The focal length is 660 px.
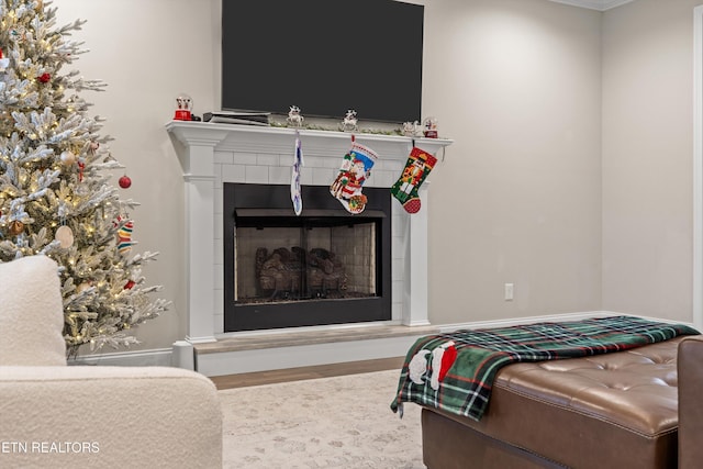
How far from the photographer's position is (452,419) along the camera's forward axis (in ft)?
6.83

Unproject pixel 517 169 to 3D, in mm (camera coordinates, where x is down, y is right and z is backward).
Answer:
(-511, 1312, -5195)

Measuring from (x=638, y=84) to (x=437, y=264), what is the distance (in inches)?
88.2

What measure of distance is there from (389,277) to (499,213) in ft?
3.69

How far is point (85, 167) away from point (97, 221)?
0.82ft

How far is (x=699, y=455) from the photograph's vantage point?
138 cm

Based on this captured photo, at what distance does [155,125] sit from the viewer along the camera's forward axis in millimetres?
3914

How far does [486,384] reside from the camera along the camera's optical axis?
6.30ft

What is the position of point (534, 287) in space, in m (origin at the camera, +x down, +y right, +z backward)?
(0.42, 1.46, -5.26)

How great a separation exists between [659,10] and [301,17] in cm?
288

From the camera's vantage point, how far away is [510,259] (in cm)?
516

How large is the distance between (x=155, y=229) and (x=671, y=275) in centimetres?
378

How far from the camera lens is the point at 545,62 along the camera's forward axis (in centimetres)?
534

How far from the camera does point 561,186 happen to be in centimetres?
541

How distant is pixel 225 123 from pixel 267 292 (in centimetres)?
112

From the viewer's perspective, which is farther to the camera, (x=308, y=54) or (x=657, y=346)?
(x=308, y=54)

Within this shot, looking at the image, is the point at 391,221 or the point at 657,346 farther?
the point at 391,221

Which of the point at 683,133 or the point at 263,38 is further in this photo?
the point at 683,133

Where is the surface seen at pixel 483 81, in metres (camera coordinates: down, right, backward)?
(-1.17, 1.01, -5.05)

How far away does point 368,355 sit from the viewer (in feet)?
14.1

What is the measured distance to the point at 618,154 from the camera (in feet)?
17.9

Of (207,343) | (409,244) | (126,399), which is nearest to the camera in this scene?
(126,399)

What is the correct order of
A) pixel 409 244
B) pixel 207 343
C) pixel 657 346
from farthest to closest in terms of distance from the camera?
1. pixel 409 244
2. pixel 207 343
3. pixel 657 346
